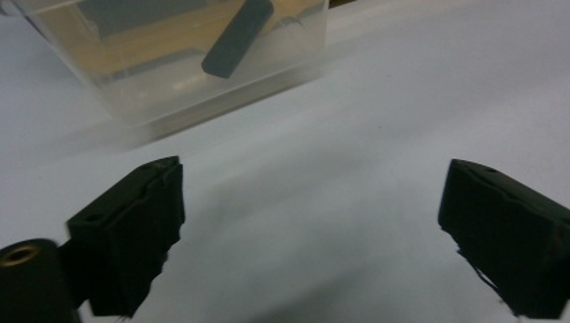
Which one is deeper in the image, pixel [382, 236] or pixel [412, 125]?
Pixel [412, 125]

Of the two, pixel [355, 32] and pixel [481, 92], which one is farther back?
Pixel [355, 32]

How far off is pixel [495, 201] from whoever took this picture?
7.2 cm

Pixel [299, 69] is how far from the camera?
19.2 cm

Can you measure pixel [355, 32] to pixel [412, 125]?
8.7 cm

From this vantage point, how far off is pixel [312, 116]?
17.2 cm

